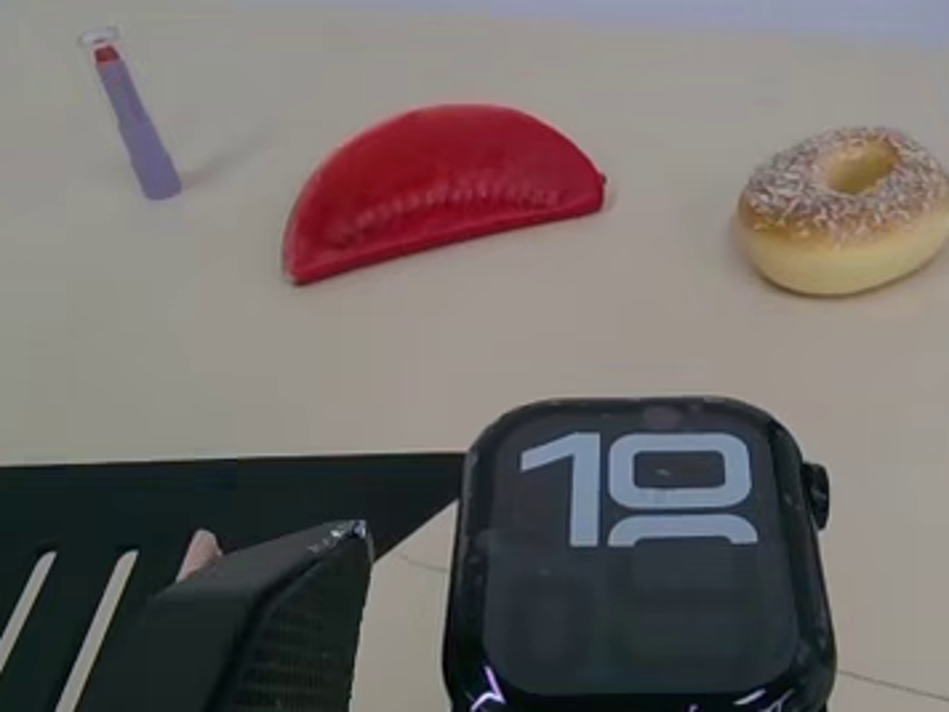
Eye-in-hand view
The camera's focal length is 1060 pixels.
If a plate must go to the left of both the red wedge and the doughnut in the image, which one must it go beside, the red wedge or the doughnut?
the red wedge
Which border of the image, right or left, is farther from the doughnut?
left
